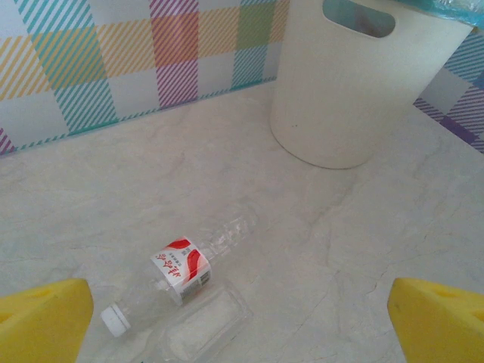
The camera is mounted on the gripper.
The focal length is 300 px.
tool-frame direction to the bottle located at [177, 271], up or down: Down.
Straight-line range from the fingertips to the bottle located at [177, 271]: 253 millimetres.
